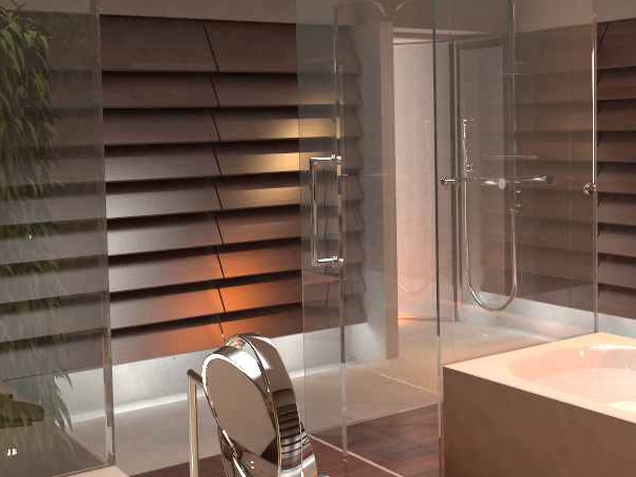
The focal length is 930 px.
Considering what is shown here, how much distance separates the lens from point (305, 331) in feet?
13.7

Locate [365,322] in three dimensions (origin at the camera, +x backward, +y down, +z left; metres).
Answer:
(-4.44, 0.39, -0.22)

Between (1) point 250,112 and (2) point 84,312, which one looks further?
(1) point 250,112

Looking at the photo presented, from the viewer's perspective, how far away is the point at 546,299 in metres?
3.83

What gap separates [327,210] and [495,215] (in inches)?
26.0

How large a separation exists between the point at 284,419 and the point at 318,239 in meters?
2.88

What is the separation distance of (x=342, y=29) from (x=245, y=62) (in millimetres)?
1041

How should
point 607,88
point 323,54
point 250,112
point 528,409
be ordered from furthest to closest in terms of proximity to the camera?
point 607,88 > point 250,112 > point 323,54 > point 528,409

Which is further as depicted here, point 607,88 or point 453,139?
point 607,88

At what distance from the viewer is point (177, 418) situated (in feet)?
15.0

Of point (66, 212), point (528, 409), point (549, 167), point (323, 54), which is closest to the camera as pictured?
point (66, 212)

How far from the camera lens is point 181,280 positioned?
5.00m

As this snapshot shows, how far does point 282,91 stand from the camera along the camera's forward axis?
530cm

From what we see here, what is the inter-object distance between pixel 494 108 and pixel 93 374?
202cm

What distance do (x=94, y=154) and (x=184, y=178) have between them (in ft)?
9.30

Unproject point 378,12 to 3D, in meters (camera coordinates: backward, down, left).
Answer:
(-4.33, -1.06, -0.28)

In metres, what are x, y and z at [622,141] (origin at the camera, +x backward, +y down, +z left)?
(-5.70, -0.59, -1.85)

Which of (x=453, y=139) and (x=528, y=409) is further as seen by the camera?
(x=453, y=139)

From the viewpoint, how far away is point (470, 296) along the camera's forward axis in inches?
141

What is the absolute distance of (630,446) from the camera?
2.86 meters

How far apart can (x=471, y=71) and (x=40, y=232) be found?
1.96 m

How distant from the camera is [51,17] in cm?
204

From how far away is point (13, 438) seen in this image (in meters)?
2.09
